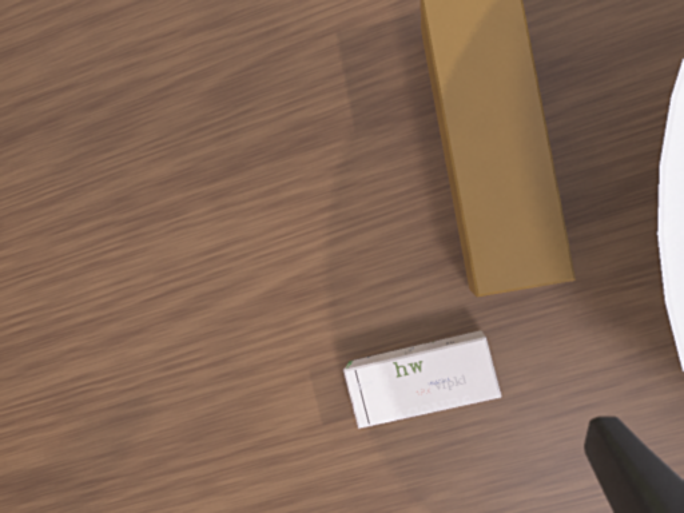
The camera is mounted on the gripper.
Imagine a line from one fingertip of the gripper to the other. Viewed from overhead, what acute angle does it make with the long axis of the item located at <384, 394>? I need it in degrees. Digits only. 15
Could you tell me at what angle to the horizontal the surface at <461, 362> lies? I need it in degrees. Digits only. 0
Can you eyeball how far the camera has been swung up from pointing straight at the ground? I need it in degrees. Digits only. 8
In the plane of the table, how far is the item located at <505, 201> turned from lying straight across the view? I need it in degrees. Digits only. 79
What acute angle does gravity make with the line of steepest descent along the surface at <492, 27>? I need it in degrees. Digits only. 90
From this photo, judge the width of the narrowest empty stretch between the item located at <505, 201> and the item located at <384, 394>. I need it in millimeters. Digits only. 16
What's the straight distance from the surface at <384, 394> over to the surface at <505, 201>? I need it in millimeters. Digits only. 80
